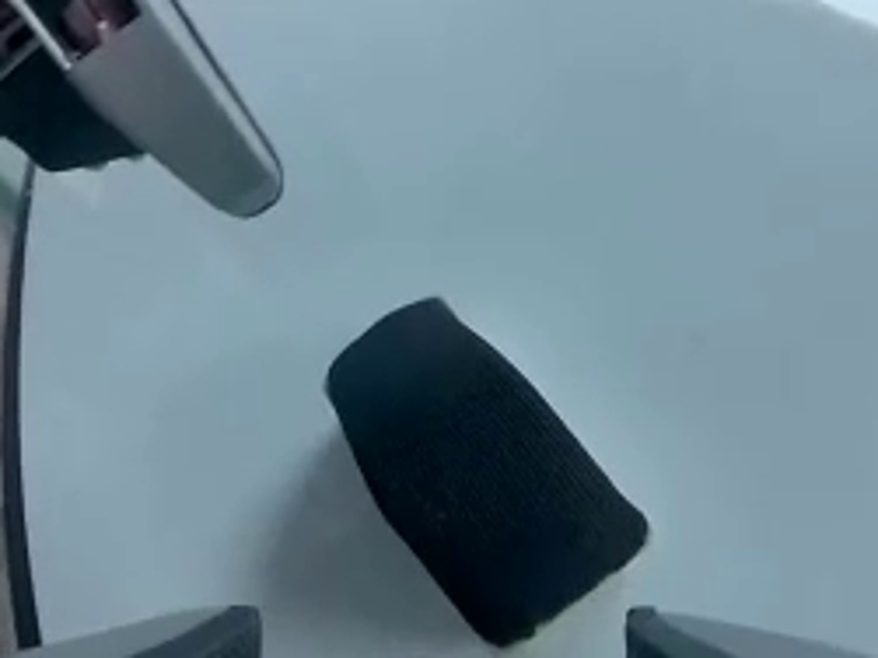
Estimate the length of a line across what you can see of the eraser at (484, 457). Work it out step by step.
Actual size ≈ 5.4 cm
Edges: (396, 534), (547, 404)
Size in pixels = √((547 − 396)² + (534 − 404)²) = 199 px
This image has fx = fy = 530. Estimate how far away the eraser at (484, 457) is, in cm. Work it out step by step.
Depth = focal length × actual size ÷ size in pixels = 530 × 5.4 ÷ 199 = 14.4 cm
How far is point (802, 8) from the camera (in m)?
0.228
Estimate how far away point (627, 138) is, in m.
0.220
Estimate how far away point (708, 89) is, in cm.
21.9
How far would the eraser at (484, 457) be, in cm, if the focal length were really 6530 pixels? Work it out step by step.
Depth = focal length × actual size ÷ size in pixels = 6530 × 5.4 ÷ 199 = 177.2 cm
